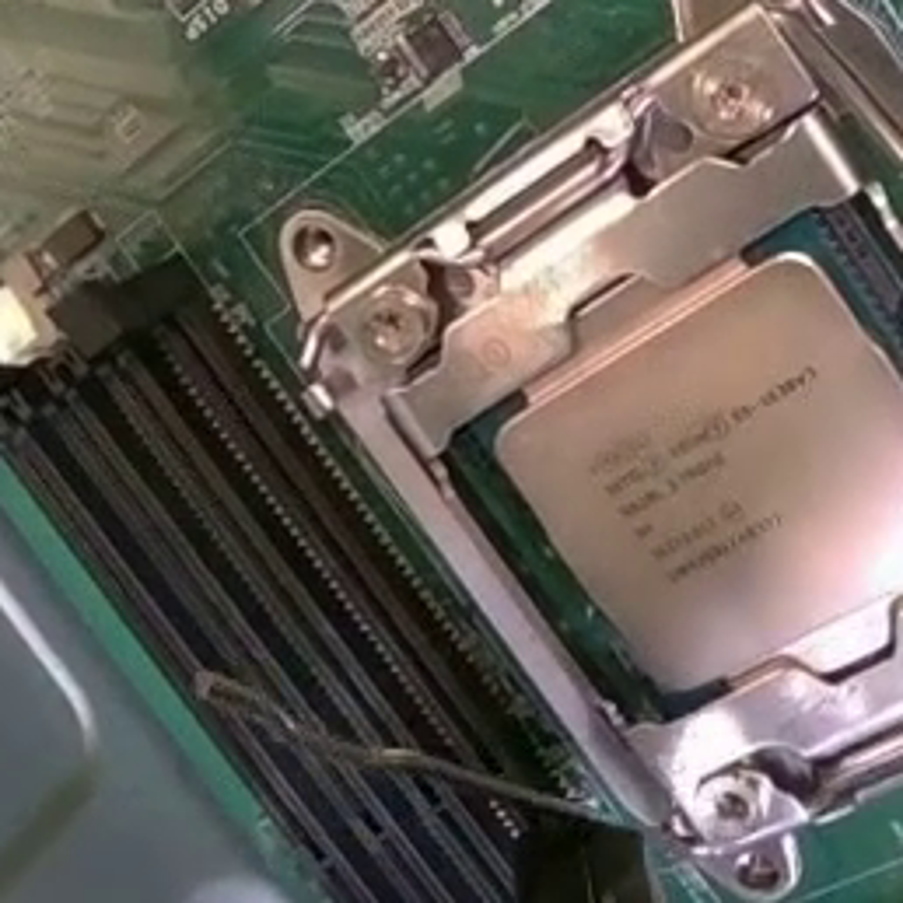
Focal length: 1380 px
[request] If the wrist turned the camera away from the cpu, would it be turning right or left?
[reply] left
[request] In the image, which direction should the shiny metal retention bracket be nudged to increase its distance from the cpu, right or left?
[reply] left
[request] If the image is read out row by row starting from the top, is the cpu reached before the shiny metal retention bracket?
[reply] no
